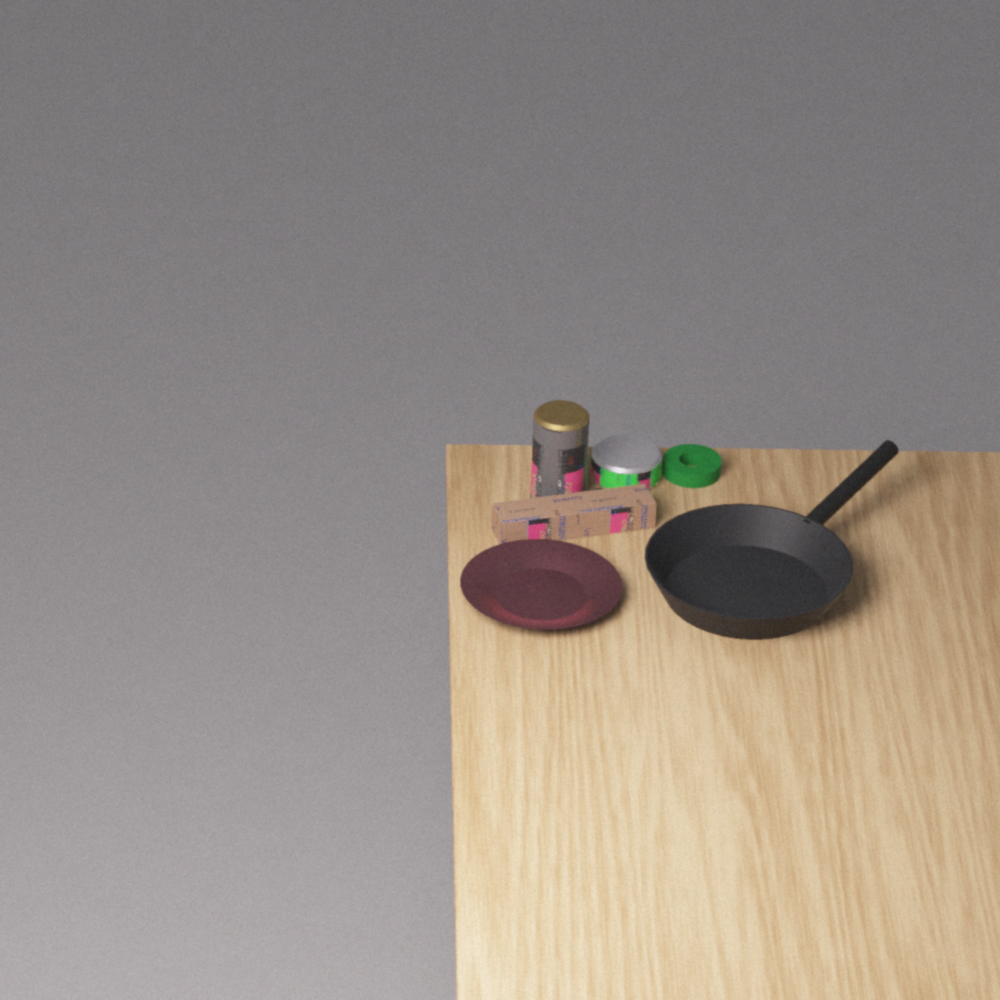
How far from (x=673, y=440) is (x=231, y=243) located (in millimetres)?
972

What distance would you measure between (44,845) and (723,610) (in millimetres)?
1363

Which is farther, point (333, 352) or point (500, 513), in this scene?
point (333, 352)

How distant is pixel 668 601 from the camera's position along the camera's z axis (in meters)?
4.55

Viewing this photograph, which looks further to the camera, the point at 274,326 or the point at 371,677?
the point at 274,326

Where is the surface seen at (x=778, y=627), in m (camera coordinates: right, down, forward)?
(0.314, 0.144, 4.509)

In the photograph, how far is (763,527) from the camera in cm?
468.2

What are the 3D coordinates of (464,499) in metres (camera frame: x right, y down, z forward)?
(-0.042, -0.001, 4.757)

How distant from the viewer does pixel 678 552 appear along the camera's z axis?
4652 mm

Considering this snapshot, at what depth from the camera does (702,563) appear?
4.65 m

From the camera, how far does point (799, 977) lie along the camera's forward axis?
13.212 feet

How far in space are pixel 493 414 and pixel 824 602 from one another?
2005mm

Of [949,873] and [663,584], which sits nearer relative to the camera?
[949,873]

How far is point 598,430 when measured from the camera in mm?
6509

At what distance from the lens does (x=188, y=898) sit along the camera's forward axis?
5453mm

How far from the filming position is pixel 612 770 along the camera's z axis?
14.145ft

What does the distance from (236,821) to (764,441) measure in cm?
131.9

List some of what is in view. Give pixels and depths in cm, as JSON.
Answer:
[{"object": "can", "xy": [626, 462], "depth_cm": 477.2}]
